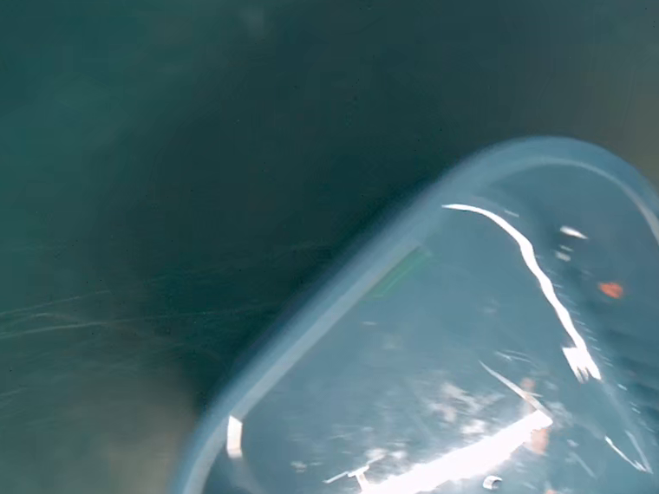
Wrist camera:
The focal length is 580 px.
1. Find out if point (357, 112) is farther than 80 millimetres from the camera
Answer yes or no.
Yes.
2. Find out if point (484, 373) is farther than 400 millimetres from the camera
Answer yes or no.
No.
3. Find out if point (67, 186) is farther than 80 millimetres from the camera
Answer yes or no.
Yes.
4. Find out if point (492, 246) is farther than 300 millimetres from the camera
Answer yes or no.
No.
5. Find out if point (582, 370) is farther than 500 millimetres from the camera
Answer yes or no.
No.
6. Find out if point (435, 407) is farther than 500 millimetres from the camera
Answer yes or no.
No.
